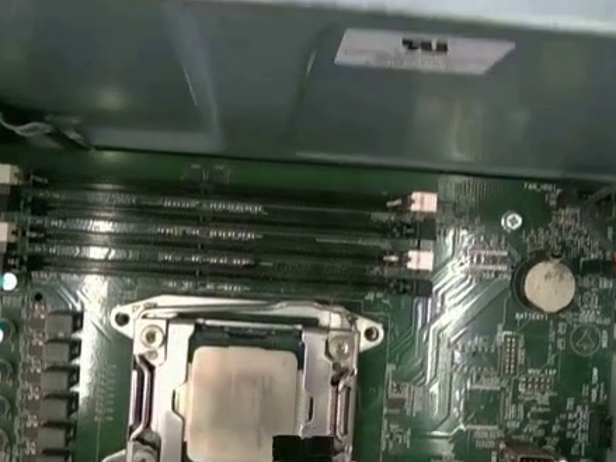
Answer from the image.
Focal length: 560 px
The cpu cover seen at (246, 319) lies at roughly 0.21 metres from the camera.
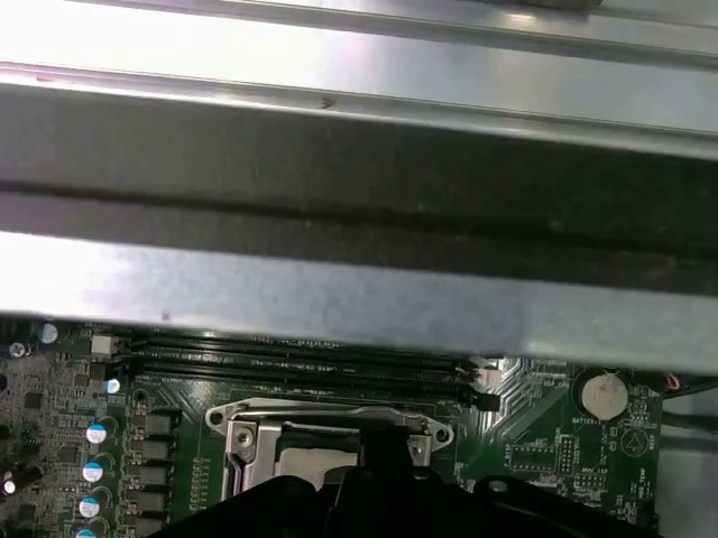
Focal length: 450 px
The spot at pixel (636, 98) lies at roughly 0.22 metres from the camera.
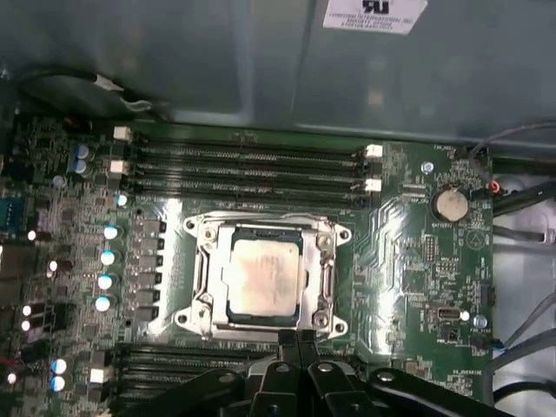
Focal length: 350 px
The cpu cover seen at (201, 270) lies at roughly 0.20 metres from the camera.
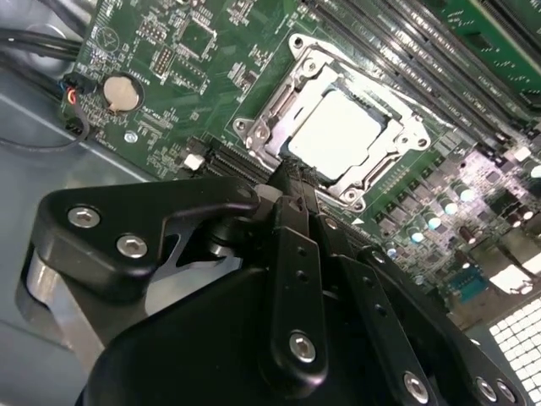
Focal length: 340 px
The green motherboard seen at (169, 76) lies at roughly 0.19 metres from the camera.
